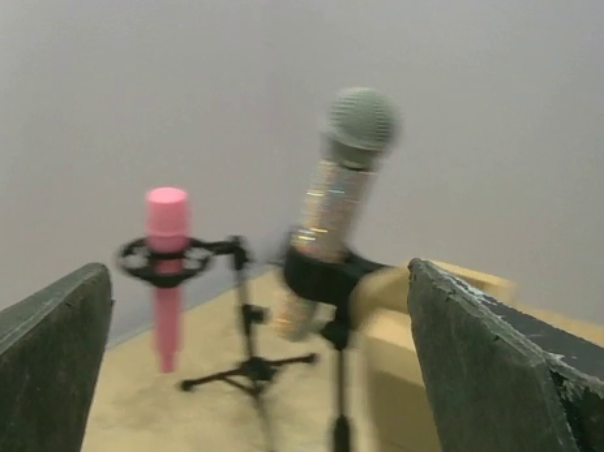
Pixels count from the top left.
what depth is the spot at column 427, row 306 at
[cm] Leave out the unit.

13.0

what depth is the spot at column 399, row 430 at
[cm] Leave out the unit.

27.9

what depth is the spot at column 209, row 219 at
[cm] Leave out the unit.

100.1

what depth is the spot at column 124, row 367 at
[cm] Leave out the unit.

83.5

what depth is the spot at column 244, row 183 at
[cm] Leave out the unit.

102.5

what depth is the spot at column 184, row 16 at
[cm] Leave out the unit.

84.0

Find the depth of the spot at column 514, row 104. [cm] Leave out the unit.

65.8

